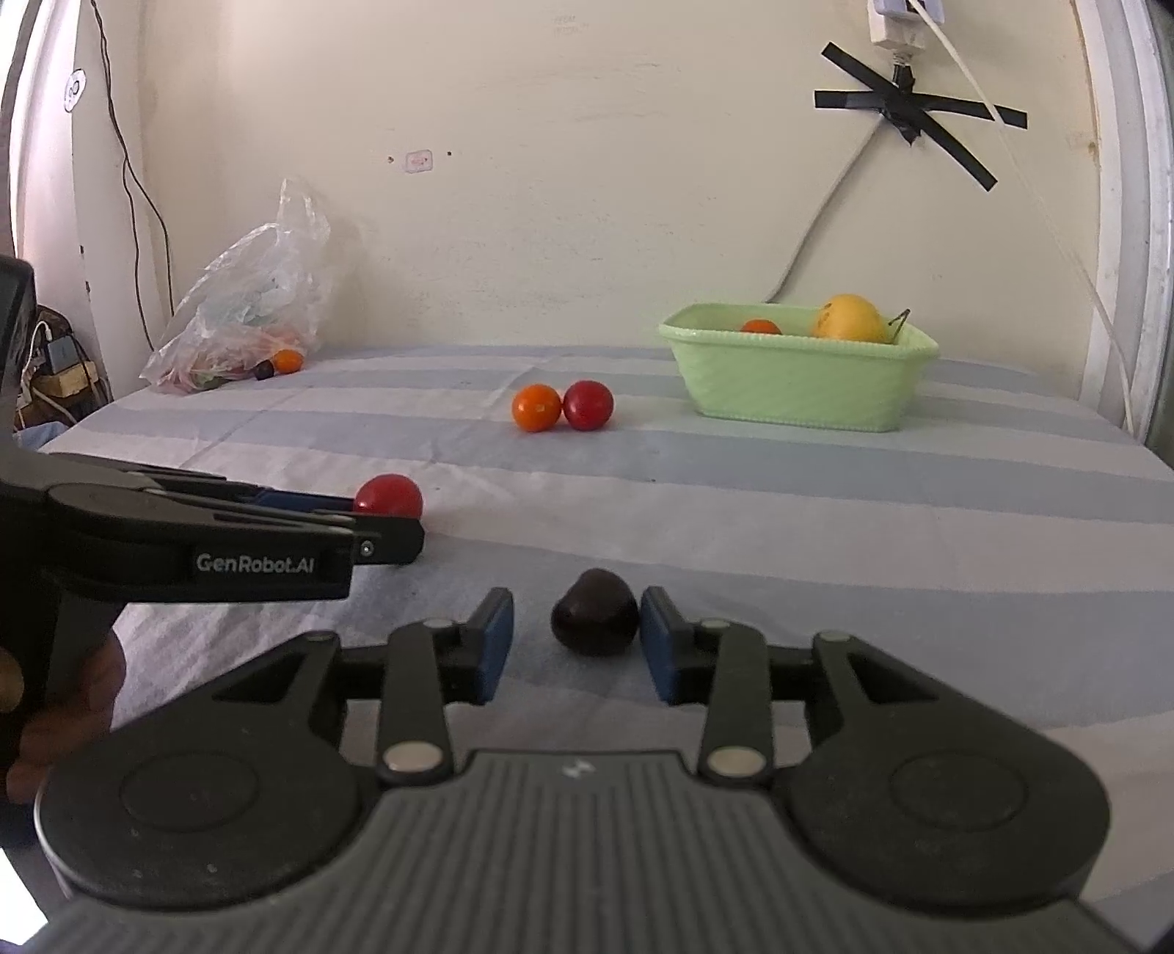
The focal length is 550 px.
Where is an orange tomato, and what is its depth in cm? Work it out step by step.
Pixel: (536, 409)
Opposite edges: (511, 408), (561, 408)
Size in pixels = 561 − 511 = 50 px
Actual size ≈ 2.8 cm
Distance = focal length × actual size ÷ size in pixels = 550 × 2.8 ÷ 50 = 30.8 cm
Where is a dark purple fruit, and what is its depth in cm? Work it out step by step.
Pixel: (596, 617)
Opposite edges: (570, 649), (627, 585)
Size in pixels = √((627 − 570)² + (649 − 585)²) = 86 px
Actual size ≈ 2.4 cm
Distance = focal length × actual size ÷ size in pixels = 550 × 2.4 ÷ 86 = 15.3 cm
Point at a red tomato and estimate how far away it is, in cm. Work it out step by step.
Pixel: (588, 405)
Opposite edges: (563, 405), (613, 405)
Size in pixels = 613 − 563 = 50 px
Actual size ≈ 2.8 cm
Distance = focal length × actual size ÷ size in pixels = 550 × 2.8 ÷ 50 = 30.8 cm
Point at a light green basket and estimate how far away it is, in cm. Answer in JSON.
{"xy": [800, 379], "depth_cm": 27.9}
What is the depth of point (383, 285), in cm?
59.2
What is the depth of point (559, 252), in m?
0.523
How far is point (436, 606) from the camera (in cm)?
18.3
